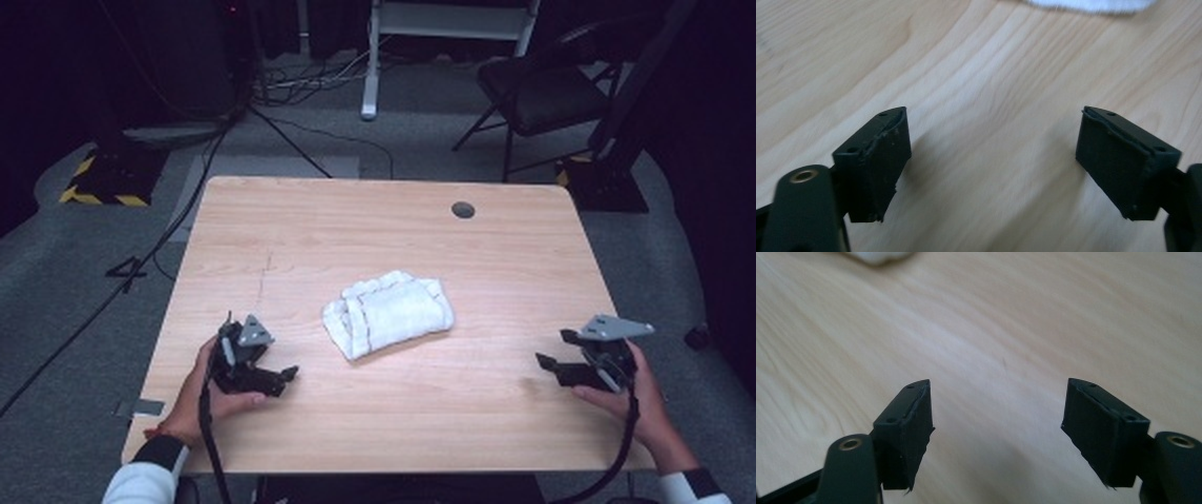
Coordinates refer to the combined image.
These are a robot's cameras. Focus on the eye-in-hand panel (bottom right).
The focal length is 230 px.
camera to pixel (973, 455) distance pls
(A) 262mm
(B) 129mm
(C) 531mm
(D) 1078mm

B

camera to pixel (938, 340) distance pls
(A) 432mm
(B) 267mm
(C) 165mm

C

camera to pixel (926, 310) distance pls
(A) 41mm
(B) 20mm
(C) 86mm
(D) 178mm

D

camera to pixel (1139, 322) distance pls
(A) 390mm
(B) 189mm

B

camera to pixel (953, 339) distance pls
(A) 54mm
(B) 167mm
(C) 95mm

B

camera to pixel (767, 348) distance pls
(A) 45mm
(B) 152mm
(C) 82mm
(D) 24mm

B

